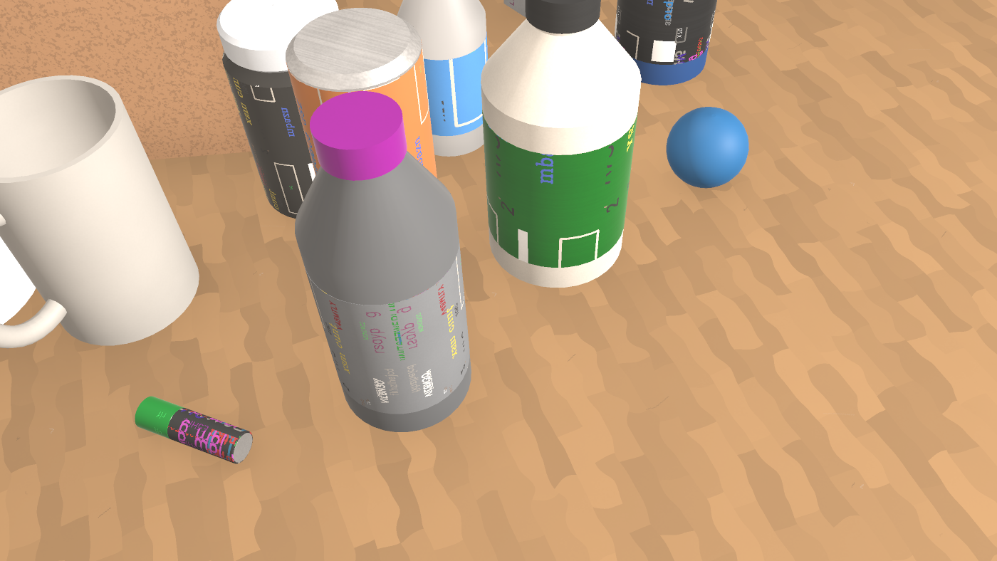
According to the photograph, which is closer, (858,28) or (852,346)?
(852,346)

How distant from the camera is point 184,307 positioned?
0.41 m

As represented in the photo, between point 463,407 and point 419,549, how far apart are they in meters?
0.07

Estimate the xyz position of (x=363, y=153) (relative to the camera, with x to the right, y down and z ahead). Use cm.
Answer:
(-4.2, -4.0, 26.2)

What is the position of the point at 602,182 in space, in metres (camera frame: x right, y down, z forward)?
(0.046, -0.043, 0.367)

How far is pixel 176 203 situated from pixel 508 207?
19.8 cm

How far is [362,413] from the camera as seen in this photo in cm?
36.1

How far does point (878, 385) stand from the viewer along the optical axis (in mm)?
371

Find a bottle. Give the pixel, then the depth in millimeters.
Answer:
(384, 267), 284 millimeters

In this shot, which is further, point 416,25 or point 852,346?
point 416,25

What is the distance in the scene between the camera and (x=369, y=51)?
0.32 m

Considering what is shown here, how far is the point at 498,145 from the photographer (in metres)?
0.36

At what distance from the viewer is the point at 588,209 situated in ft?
1.23

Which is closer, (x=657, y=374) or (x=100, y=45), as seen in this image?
(x=657, y=374)

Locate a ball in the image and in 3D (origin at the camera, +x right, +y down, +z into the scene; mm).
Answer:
(707,147), at (106, -68, 425)

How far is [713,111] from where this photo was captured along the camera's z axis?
432mm

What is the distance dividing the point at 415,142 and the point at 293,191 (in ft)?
0.36

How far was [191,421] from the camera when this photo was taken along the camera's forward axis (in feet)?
1.16

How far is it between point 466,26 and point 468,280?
129 millimetres
